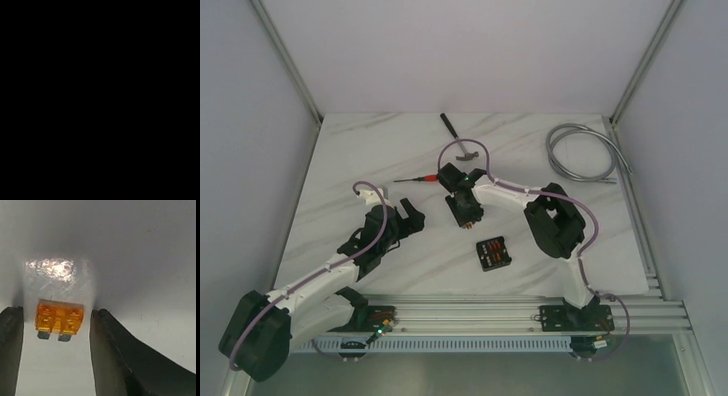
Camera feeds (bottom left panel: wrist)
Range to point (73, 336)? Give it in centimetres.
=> 16.0 cm
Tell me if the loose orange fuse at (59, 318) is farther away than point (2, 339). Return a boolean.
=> true
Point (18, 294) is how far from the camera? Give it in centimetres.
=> 14.4 cm
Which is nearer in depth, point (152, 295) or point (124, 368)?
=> point (124, 368)
